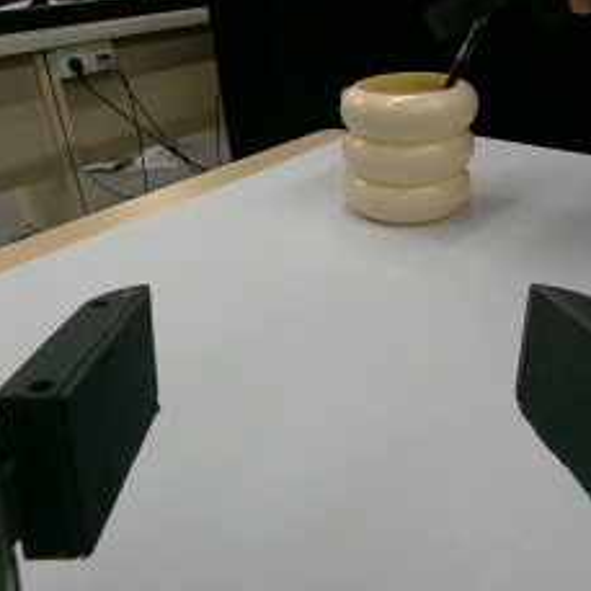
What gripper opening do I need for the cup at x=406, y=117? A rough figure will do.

about 97 millimetres

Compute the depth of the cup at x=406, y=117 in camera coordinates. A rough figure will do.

about 392 millimetres

